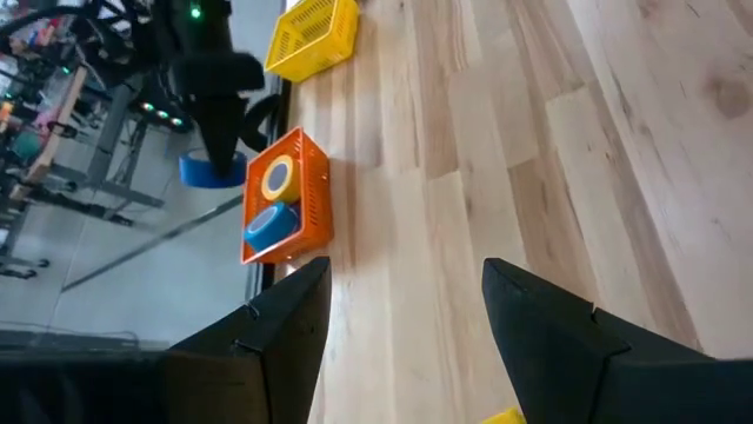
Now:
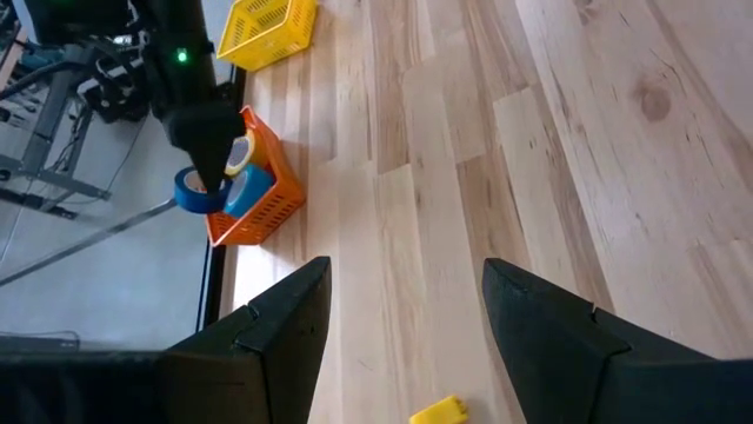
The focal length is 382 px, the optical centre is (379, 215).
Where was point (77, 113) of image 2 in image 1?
[133, 128]
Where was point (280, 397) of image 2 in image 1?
on the gripper
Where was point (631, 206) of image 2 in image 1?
[706, 210]
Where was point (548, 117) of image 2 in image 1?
[608, 117]
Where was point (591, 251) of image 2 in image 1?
[661, 259]
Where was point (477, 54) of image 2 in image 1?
[526, 55]
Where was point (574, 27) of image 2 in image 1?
[634, 21]
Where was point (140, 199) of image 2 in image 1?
[190, 207]
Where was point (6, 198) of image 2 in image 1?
[73, 208]
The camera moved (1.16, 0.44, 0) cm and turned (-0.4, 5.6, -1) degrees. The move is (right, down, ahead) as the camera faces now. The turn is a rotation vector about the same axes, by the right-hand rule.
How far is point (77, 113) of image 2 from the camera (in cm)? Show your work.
Same point in image 1: (133, 128)
Lens distortion: small
Without the rotation = (133, 128) rotated by (0.4, -5.6, 1) degrees = (78, 114)
Shift in x = 78 - 77 = 1 px, too small to triangulate
Depth ~ 293.4 cm
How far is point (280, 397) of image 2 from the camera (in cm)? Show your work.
Same point in image 1: it moves with the camera, so can't triangulate
Depth ~ 6.8 cm
